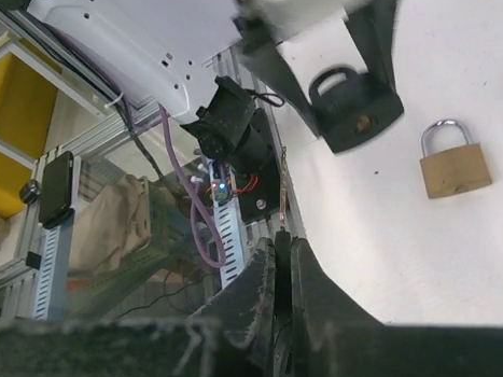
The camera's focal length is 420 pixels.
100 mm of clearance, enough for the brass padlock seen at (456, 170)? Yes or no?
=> Yes.
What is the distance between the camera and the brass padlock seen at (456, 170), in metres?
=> About 0.455 m.
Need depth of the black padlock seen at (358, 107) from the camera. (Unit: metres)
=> About 0.277 m.
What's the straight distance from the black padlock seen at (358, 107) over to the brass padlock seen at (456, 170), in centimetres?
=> About 22.6 cm.
